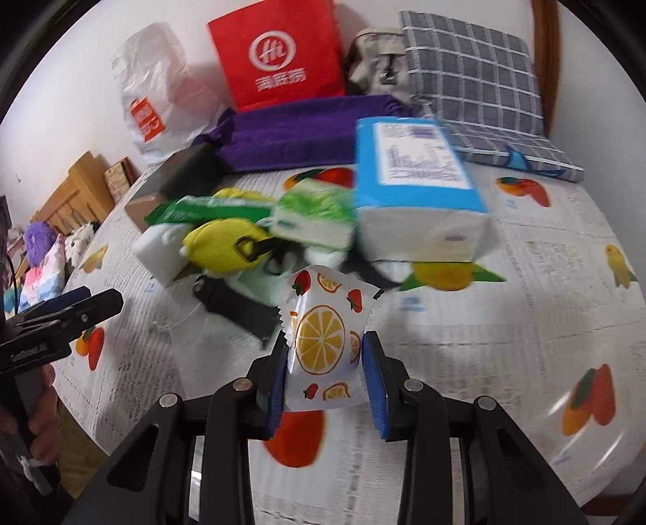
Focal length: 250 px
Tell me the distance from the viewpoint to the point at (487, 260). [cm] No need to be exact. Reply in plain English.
The depth of the point at (487, 260) is 17cm.
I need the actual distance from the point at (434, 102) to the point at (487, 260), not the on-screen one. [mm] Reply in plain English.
The point at (434, 102) and the point at (487, 260) sit about 292mm from each other.
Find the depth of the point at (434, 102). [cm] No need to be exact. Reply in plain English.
Relative to the camera, the point at (434, 102) sits at a depth of 30cm.
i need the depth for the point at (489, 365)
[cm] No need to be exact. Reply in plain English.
Seen from the camera, the point at (489, 365) lies at a depth of 13cm.
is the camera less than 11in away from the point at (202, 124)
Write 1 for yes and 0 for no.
0
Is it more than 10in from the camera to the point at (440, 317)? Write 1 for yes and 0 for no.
0
